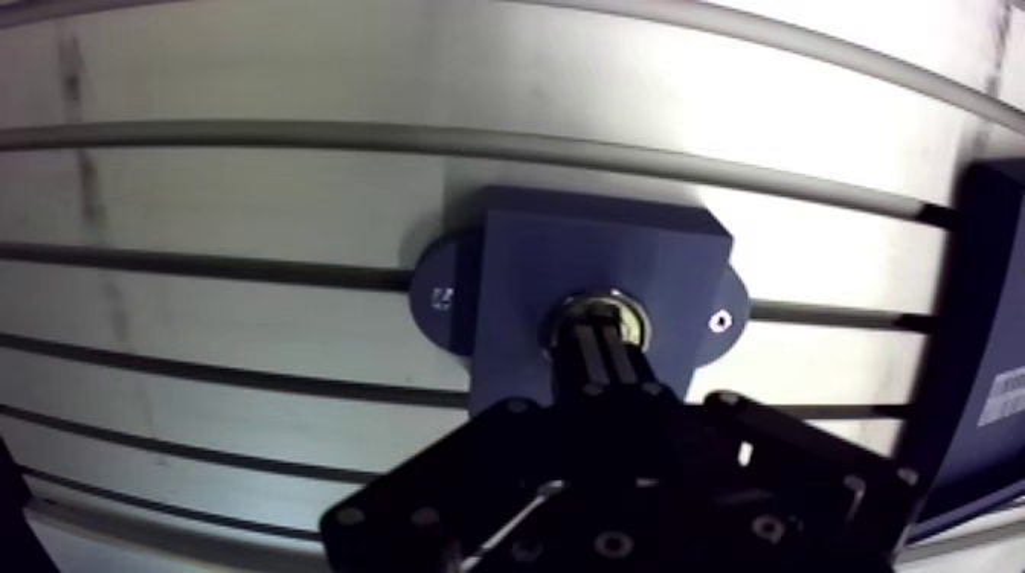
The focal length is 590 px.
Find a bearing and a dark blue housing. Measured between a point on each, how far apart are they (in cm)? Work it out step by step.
Bearing: at (629, 310), depth ≈ 17.2 cm
Dark blue housing: at (526, 267), depth ≈ 16.9 cm
Gap in the image plane ≈ 3.3 cm
Depth gap = 17.2 − 16.9 = 0.3 cm
Distance = √(gap in the image plane² + depth gap²) = √(3.3² + 0.3²) = 3.3 cm
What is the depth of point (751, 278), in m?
0.20
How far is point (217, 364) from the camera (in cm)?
21.6
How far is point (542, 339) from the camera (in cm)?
17.9
